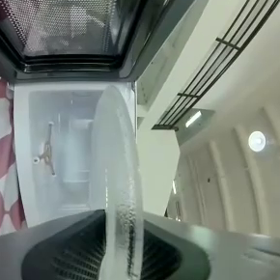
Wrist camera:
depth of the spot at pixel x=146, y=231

~8.1 cm.

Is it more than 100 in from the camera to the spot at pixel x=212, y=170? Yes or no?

Yes.

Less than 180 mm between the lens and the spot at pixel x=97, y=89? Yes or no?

No.

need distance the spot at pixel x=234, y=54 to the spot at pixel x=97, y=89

~311.8 cm.

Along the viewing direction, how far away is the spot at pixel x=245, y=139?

~411.1 cm.

